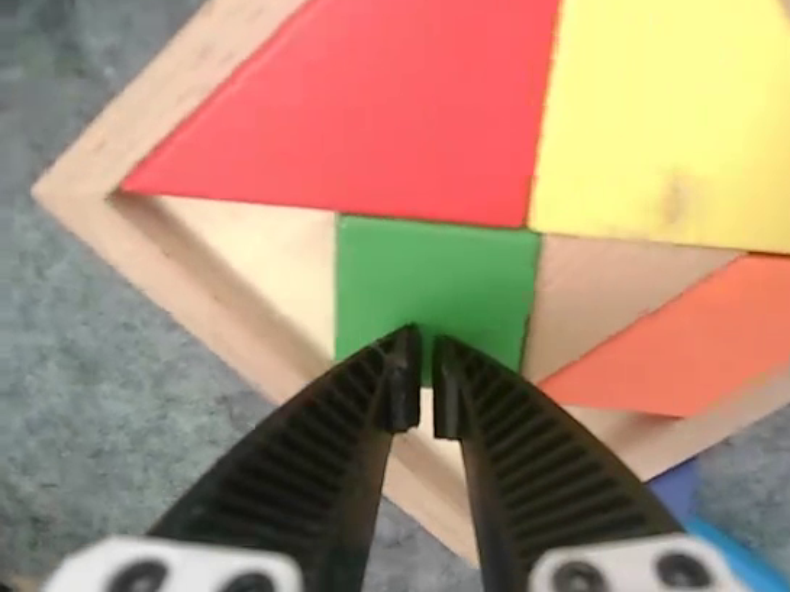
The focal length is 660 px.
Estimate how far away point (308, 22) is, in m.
0.098
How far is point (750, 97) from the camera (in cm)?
10.1
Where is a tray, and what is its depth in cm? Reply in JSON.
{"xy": [205, 60], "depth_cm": 10.0}
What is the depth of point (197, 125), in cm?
10.5
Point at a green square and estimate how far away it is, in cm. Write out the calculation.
Position in the image: (437, 277)
Opposite edges: (335, 295), (530, 311)
Apparent size = sqrt((530 - 335)^2 + (311 - 295)^2) = 196 px
Physical size: about 3.5 cm
Distance = focal length * physical size / apparent size = 660 * 3.5 / 196 = 11.8 cm
